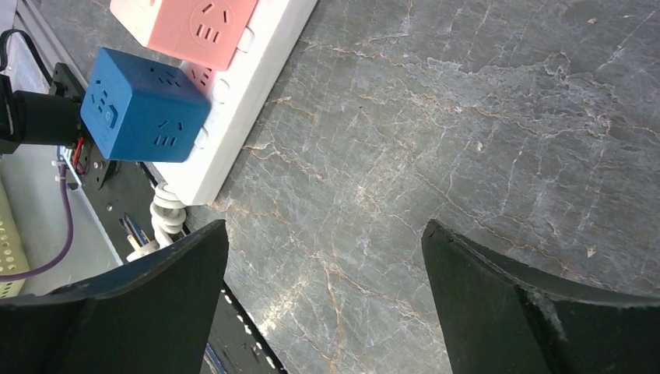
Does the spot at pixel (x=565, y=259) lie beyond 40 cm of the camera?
no
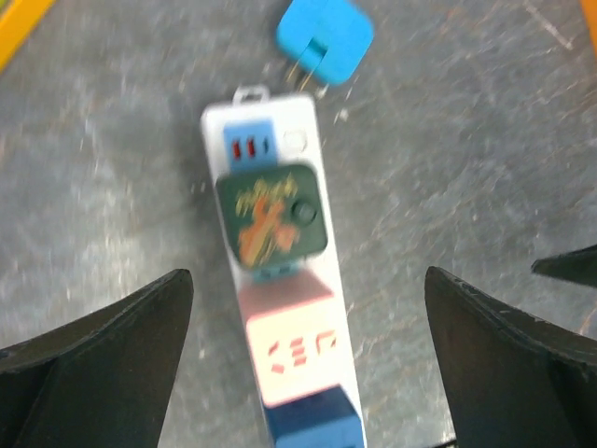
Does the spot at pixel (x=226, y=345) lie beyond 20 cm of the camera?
yes
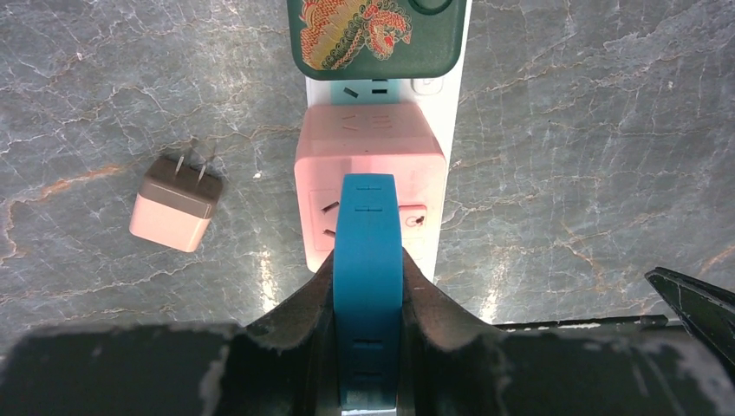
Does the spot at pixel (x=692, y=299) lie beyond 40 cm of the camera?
no
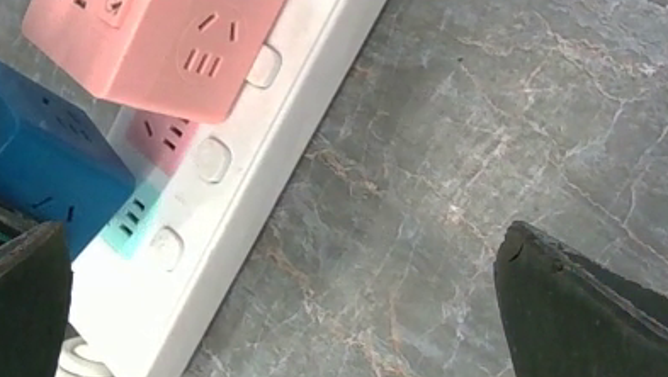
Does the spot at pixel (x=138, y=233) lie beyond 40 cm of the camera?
no
